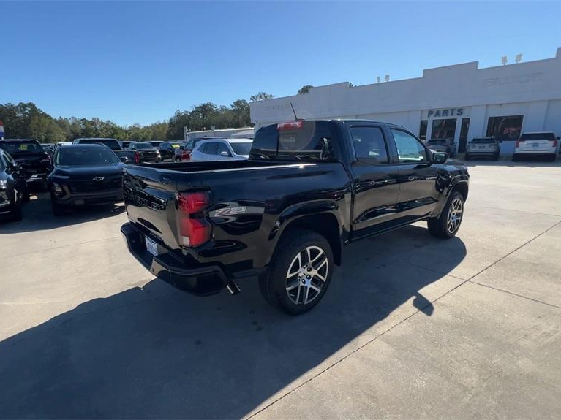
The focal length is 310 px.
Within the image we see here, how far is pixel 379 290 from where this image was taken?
372 cm

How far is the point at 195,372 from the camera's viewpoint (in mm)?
2350

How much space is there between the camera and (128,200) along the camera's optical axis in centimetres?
335

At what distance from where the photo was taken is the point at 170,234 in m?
2.56

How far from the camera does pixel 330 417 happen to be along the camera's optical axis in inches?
80.4

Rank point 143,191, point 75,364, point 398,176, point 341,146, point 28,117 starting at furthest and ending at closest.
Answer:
point 28,117, point 398,176, point 341,146, point 143,191, point 75,364

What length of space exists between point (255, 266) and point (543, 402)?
84.3 inches

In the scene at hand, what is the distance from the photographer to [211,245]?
244 centimetres

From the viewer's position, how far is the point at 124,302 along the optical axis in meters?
3.34

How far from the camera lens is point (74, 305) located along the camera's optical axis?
10.6 feet

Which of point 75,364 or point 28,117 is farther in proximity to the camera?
point 28,117

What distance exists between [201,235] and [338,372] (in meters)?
1.47

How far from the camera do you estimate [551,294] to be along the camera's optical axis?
3740mm

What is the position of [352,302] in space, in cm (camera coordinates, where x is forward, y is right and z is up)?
(345, 75, -98)

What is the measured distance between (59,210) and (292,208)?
639 cm

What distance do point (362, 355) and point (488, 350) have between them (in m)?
1.03

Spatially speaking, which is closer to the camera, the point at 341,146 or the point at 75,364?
the point at 75,364

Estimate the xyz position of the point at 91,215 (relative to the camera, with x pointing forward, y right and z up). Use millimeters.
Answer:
(7205, -4583, -125)

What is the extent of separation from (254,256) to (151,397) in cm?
126

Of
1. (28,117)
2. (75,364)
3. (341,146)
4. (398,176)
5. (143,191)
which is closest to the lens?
(75,364)

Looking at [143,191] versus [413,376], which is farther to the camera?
[143,191]

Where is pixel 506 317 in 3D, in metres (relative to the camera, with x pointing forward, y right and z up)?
(3.26, 2.15, -1.03)

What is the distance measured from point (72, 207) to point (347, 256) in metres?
6.20
